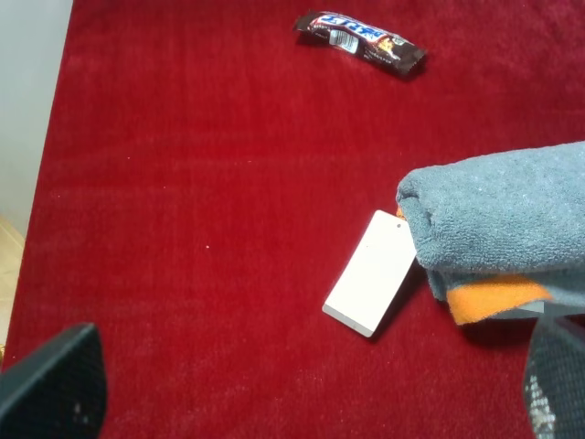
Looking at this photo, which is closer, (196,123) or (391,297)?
(391,297)

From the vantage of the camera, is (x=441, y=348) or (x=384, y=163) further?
(x=384, y=163)

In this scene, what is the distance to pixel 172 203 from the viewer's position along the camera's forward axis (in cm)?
43.2

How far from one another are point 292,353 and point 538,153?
207 mm

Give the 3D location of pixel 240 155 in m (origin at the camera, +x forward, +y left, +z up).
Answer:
(0.453, 0.042, 0.049)

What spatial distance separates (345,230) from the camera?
0.413 metres

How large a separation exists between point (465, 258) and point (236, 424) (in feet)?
0.563

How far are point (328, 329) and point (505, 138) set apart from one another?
0.216m

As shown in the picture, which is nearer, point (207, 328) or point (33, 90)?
point (207, 328)

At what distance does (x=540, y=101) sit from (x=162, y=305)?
13.66 inches

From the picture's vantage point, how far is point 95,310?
38.8 cm

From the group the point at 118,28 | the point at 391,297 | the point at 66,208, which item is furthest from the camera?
the point at 118,28

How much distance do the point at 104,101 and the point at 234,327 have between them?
0.801 ft

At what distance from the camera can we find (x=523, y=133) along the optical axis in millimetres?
452

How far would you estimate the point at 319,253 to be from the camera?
403 mm

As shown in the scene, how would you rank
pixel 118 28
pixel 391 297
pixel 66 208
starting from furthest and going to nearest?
pixel 118 28 → pixel 66 208 → pixel 391 297

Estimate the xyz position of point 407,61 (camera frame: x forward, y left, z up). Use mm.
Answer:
(478, -99, 132)

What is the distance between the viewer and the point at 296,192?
0.432 m

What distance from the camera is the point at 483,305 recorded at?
330 millimetres

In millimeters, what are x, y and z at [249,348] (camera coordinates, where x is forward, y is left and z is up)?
(369, 28, -88)

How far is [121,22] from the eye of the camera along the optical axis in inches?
21.48

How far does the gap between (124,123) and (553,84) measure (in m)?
0.366

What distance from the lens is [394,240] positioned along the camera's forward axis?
374mm
